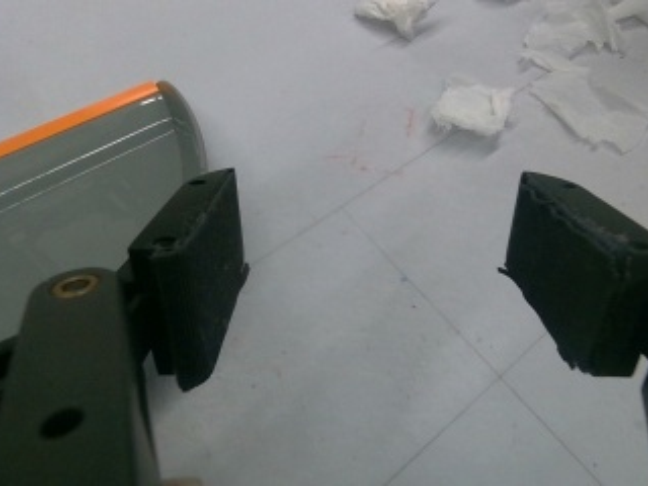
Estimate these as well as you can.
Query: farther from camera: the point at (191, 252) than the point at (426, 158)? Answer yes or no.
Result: no
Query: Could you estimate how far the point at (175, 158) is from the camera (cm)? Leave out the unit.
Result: 20.9
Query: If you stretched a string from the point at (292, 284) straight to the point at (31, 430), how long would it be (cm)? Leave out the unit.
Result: 12.5
